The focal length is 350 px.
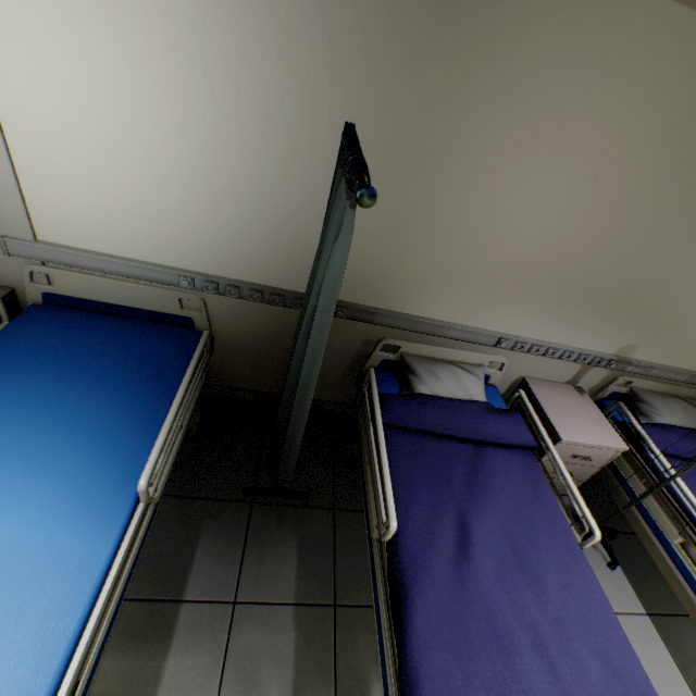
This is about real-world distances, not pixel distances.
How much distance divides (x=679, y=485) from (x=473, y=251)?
1862 mm

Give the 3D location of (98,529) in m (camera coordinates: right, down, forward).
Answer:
(-0.93, 0.68, 1.30)

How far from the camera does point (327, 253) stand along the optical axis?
1242mm

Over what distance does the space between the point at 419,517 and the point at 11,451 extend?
1.74 meters

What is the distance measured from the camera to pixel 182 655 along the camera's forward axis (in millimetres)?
1515

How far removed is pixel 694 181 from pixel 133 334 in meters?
3.10

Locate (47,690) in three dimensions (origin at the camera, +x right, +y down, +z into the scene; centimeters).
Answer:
(-85, 97, 98)

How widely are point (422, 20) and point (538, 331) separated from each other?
1837 millimetres

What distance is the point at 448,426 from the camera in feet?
6.54

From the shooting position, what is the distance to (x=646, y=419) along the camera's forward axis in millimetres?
2564

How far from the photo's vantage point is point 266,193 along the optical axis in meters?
1.73

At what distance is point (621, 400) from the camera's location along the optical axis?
280 cm

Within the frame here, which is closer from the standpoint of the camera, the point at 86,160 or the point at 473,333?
the point at 86,160

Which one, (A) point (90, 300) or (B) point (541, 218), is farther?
(A) point (90, 300)

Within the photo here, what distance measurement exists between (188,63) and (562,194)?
1.82 meters

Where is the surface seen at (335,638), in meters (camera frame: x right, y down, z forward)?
(-0.06, 1.41, 1.69)

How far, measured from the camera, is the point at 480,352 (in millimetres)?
2352

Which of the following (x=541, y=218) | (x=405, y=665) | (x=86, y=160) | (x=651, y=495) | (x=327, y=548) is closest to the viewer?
(x=405, y=665)

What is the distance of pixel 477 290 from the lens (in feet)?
7.02

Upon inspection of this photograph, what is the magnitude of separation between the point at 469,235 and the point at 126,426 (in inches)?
77.9

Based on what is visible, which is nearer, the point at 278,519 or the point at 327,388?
the point at 278,519

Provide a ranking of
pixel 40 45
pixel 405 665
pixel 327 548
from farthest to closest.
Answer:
pixel 327 548, pixel 40 45, pixel 405 665

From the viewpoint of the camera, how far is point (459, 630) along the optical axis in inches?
51.2
